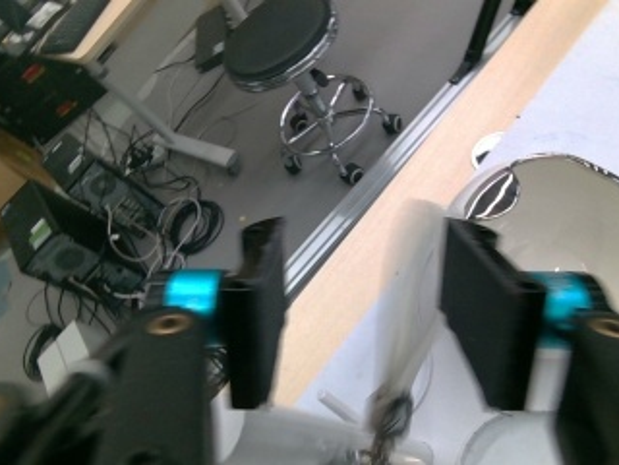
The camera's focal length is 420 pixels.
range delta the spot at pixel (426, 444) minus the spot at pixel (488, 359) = 222 millimetres
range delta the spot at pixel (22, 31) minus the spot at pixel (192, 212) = -325 millimetres
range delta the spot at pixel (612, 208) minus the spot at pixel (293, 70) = -730 millimetres
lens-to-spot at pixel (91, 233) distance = 1433 millimetres
